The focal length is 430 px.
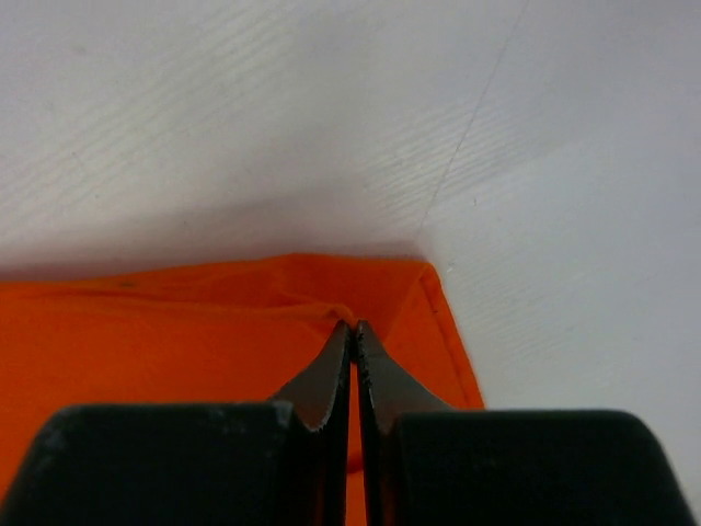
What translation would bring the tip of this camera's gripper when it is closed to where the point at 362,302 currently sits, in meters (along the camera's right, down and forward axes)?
(0.003, -0.003, 0.046)

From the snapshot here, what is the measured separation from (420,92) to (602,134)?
7.7cm

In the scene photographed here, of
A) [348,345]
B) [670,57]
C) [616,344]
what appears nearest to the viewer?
[348,345]

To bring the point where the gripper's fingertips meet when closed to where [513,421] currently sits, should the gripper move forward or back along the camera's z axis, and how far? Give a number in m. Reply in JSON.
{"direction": "back", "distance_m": 0.116}

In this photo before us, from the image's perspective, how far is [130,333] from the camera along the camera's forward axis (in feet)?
0.65

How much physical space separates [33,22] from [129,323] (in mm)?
119

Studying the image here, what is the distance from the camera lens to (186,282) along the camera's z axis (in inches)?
7.26

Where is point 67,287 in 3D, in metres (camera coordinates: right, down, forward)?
(-0.124, 0.007, 0.180)

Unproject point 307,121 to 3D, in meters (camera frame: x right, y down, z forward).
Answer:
(-0.019, -0.055, 0.160)

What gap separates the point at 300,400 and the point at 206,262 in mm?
119

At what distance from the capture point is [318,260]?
18.6 centimetres

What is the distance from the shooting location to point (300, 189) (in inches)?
6.77

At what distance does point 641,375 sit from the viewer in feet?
0.77

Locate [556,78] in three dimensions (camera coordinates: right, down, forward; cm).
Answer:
(7.4, -7.2, 16.0)

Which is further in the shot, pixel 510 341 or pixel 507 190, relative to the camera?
pixel 510 341

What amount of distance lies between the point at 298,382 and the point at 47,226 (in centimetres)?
14.3

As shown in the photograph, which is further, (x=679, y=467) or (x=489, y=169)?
(x=679, y=467)

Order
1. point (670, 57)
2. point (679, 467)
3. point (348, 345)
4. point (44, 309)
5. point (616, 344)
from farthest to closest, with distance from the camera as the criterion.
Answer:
point (679, 467), point (616, 344), point (44, 309), point (670, 57), point (348, 345)

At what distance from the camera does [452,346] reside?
0.696ft

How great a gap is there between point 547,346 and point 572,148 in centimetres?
10.0

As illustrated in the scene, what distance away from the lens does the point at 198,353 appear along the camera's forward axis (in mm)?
202

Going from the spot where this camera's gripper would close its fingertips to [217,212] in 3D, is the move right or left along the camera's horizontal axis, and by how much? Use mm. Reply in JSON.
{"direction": "left", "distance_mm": 56}

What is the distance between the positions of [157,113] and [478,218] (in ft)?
0.43

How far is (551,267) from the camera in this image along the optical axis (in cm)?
19.8

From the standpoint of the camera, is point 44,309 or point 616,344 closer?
point 44,309

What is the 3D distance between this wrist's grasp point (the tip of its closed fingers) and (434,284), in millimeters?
57

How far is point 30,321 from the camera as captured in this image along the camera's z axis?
0.627ft
